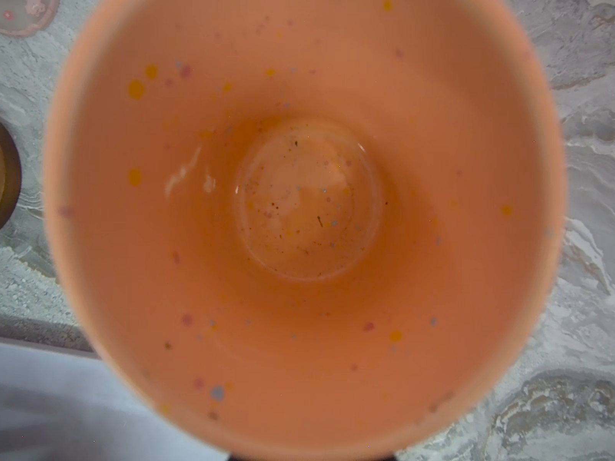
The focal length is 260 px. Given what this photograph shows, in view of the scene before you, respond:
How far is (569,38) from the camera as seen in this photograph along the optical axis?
209mm

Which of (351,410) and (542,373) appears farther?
(542,373)

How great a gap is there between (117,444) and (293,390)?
232 mm

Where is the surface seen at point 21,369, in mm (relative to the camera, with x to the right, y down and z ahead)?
(-217, 98, 201)

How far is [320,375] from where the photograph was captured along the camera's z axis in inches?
2.64

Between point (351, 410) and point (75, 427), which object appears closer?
point (351, 410)

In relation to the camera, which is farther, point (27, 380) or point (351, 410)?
point (27, 380)

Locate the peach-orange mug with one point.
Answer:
[300, 207]

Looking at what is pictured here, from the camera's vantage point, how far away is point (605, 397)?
0.702 feet

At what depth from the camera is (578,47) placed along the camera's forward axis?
0.687 feet

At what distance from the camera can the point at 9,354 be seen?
200 mm

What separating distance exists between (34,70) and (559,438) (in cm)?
50.2

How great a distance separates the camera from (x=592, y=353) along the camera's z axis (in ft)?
0.699

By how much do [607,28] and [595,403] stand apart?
11.47 inches

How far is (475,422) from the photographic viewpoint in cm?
21.2

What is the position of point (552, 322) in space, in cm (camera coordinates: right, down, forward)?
(20.2, 7.1, 21.2)

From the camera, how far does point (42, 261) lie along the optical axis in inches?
7.99

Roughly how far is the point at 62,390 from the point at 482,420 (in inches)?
13.05
